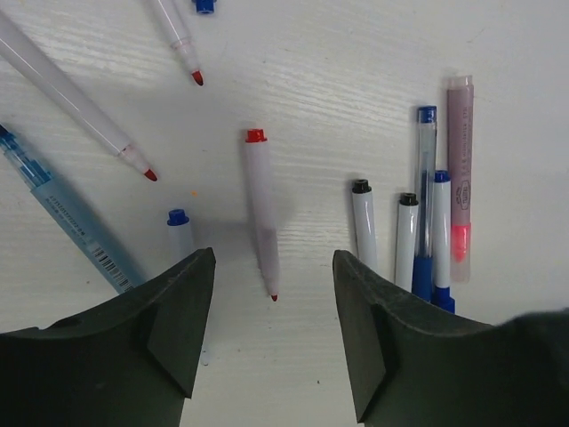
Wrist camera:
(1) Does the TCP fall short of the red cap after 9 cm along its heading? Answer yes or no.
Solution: no
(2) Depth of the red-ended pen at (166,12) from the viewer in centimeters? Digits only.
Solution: 12.9
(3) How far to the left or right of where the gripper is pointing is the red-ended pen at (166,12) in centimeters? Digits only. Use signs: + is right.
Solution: -3.9
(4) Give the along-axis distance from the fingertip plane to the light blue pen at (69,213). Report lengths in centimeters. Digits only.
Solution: 0.6
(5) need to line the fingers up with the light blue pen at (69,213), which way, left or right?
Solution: left
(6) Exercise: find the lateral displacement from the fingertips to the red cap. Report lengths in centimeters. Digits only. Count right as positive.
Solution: -0.8
